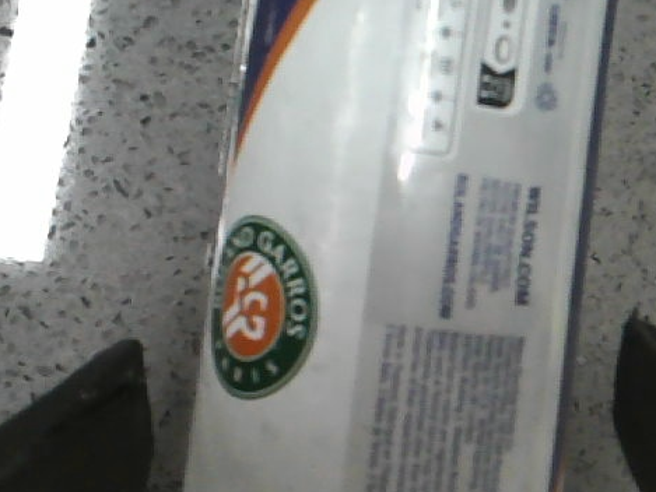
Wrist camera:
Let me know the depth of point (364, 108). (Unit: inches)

3.4 in

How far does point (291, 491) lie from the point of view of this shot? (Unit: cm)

9.1 cm

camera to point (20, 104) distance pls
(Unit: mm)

159 mm

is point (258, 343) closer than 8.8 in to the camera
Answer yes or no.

yes

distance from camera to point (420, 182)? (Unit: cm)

8.5 cm

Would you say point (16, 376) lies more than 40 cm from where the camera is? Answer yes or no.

no

